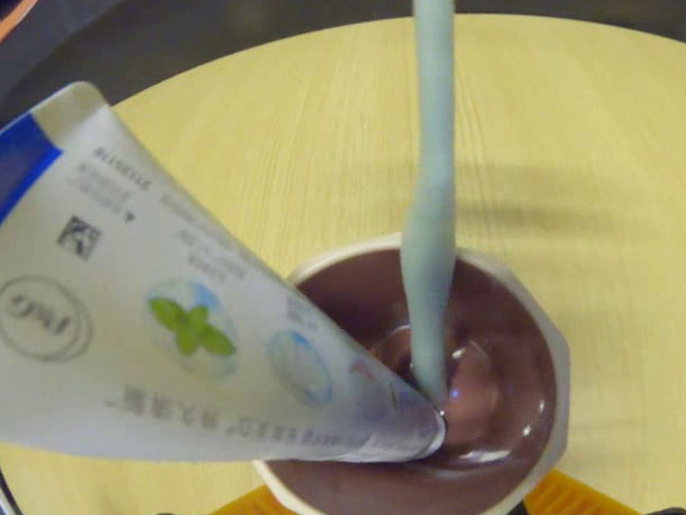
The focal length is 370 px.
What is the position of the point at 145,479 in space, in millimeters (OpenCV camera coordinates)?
(-166, 178, 192)

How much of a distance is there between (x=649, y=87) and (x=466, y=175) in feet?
0.765

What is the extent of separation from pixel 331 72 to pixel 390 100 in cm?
8.5

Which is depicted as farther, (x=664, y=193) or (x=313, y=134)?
(x=313, y=134)

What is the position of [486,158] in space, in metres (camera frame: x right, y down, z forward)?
(0.091, -0.077, 0.216)

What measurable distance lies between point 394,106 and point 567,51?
0.642 feet

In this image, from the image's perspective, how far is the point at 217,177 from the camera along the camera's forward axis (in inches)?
10.83

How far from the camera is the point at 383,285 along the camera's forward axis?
0.367ft

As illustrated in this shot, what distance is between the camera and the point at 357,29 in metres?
0.333

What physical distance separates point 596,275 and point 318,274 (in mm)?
162

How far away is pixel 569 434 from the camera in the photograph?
137 mm

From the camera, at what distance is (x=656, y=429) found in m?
0.118

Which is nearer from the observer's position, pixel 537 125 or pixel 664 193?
pixel 664 193

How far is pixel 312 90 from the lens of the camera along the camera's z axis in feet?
0.963

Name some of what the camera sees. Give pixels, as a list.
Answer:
- beige cup [520, 301]
- pale green toothbrush [430, 160]
- white toothpaste tube [121, 329]

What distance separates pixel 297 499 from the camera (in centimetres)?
6.8

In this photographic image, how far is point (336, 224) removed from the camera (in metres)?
0.225

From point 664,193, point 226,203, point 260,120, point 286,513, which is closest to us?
point 286,513
